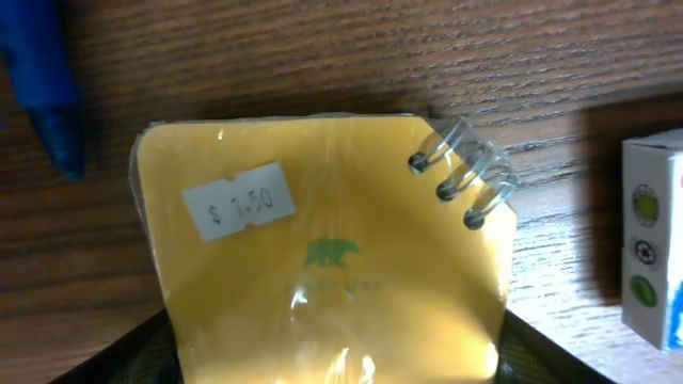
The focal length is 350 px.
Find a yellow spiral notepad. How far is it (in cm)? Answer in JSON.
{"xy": [321, 214], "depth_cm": 7.1}
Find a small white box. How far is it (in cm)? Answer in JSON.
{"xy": [653, 251], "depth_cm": 7.9}
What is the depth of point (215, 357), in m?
0.076
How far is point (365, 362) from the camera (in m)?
0.076
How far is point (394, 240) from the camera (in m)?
0.072
